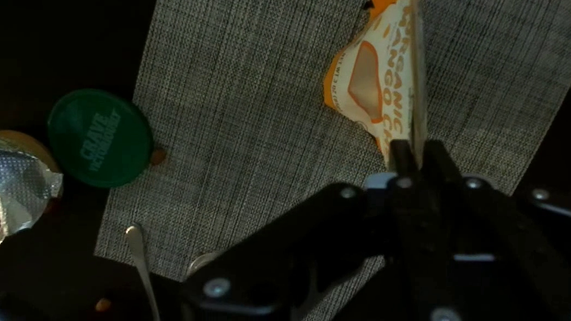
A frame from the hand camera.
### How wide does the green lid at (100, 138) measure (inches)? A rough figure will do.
4 in

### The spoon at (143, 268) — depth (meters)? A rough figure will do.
0.38 m

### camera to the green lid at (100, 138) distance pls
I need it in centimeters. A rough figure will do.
34 cm

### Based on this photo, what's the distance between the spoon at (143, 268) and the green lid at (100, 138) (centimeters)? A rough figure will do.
13 cm

